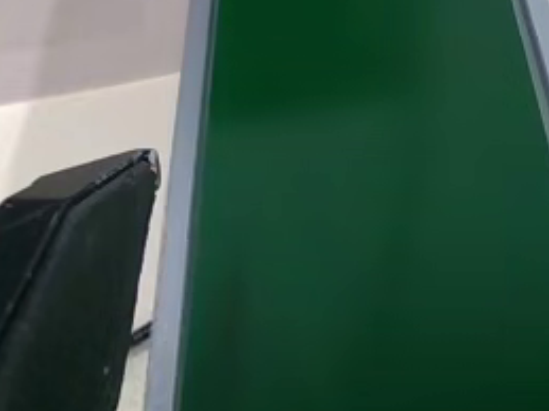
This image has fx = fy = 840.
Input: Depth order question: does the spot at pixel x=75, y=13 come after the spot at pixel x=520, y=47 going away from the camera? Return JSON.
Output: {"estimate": true}
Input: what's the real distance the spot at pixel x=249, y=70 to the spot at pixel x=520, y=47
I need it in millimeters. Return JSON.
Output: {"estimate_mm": 61}
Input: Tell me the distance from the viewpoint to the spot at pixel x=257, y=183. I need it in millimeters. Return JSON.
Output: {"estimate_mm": 169}
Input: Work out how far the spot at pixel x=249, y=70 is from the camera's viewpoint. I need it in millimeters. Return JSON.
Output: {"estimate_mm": 188}
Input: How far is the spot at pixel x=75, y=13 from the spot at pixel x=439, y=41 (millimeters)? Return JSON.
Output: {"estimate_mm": 192}
